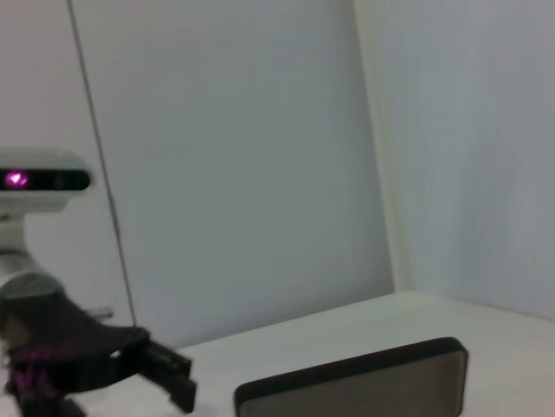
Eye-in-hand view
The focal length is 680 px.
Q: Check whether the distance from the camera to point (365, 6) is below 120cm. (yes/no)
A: yes
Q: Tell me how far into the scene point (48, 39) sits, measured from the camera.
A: 73.7cm
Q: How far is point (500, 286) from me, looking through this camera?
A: 78.2cm
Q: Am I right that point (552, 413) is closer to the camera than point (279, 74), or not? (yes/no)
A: yes
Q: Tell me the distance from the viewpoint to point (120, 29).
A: 76.6cm
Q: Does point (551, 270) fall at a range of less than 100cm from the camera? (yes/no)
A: yes
